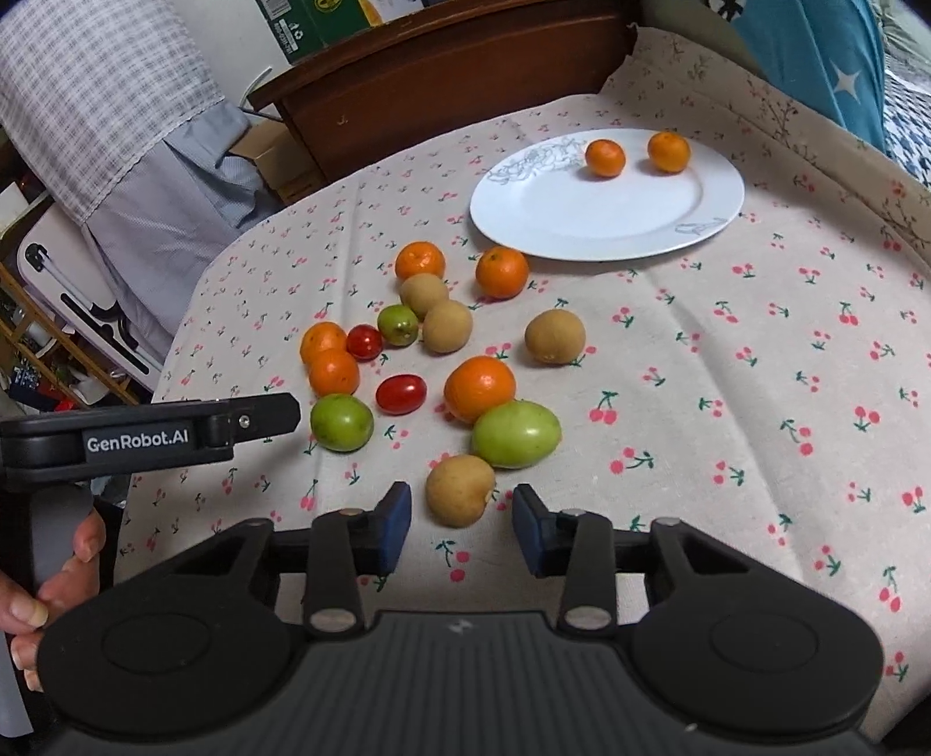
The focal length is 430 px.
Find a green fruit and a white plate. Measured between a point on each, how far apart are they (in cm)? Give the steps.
Green fruit: at (515, 434), depth: about 16.8 cm
White plate: at (538, 203), depth: about 29.5 cm
Difference in the image plane: about 15.9 cm
Depth difference = 29.5 - 16.8 = 12.7 cm
Straight-line distance = sqrt(difference in the image plane^2 + depth difference^2) = sqrt(15.9^2 + 12.7^2) = 20.3 cm
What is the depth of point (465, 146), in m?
0.410
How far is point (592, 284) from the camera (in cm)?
22.9
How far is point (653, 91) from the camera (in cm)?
33.3
